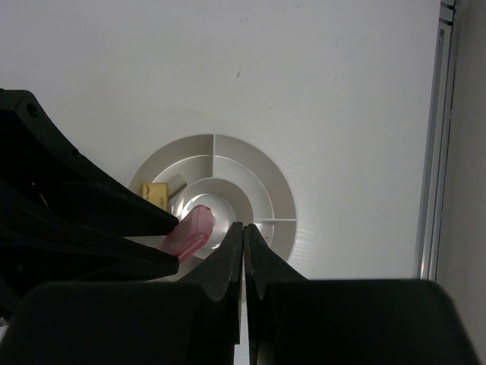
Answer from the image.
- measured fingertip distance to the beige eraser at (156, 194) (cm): 14.4
